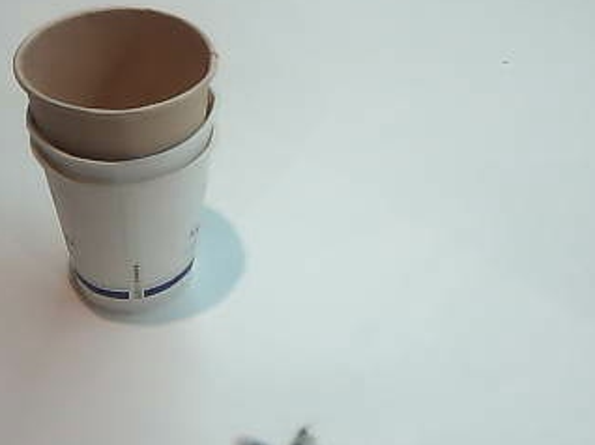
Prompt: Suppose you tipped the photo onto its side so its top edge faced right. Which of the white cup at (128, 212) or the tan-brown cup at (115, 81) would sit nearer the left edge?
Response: the white cup

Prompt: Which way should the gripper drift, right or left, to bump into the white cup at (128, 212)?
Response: left

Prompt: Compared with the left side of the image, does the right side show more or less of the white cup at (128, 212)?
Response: less

